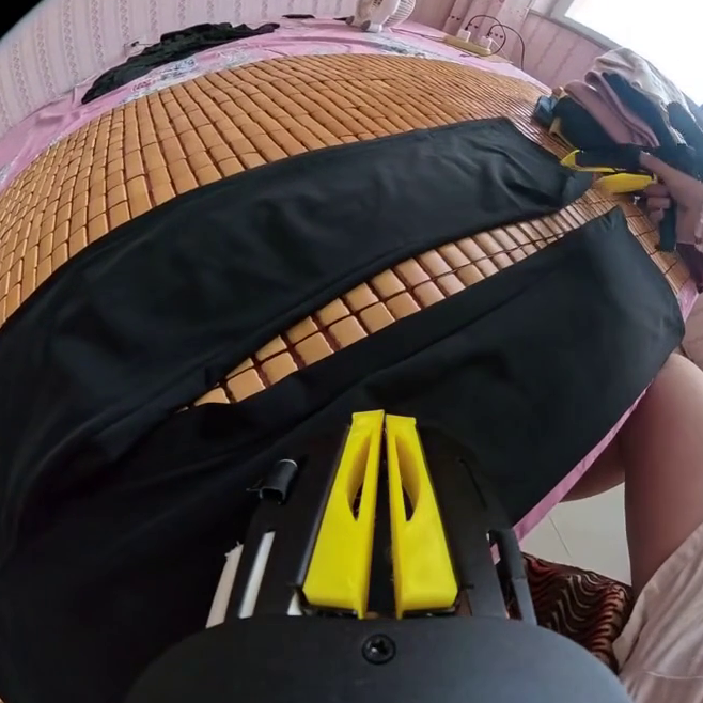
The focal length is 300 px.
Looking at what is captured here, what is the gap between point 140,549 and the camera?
5.62 inches

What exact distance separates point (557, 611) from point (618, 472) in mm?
285

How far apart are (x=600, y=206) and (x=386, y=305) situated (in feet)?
1.819

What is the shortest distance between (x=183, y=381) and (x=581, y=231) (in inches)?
20.81

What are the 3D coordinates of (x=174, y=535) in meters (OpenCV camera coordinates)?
(-0.117, 0.108, 0.150)

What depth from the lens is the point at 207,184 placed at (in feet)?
1.005

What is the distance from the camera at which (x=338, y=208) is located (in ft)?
0.974

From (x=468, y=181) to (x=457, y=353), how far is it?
27.5cm

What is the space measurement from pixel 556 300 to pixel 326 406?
270 mm

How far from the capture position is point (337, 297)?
0.845 ft

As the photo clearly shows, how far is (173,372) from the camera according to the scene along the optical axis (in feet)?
0.661

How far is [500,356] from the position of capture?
0.240 meters

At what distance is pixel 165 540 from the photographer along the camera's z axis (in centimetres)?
14.8

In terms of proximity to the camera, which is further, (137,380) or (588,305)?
(588,305)

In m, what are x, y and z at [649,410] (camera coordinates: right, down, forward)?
(0.453, 0.067, 0.310)

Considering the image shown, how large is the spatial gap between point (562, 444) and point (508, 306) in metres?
0.142

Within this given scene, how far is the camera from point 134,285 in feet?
0.762

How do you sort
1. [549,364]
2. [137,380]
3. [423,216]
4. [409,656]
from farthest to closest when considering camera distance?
[423,216] → [549,364] → [137,380] → [409,656]

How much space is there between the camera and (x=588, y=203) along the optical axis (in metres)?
0.430

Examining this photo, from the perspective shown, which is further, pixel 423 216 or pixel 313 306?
pixel 423 216

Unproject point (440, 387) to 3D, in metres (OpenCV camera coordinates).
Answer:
(0.067, 0.026, 0.220)

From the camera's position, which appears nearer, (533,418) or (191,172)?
(533,418)

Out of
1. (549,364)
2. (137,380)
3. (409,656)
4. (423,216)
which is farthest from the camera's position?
(423,216)
